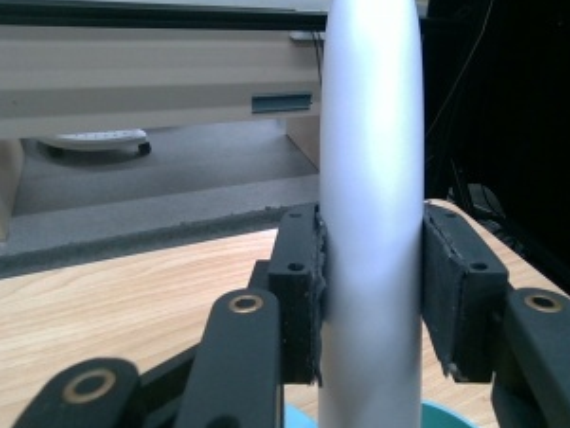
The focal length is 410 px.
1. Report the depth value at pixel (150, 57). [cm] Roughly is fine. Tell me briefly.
Depth: 117 centimeters.
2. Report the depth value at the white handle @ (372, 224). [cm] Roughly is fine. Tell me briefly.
Depth: 8 centimeters.
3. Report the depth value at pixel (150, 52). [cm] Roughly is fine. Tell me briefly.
Depth: 117 centimeters.
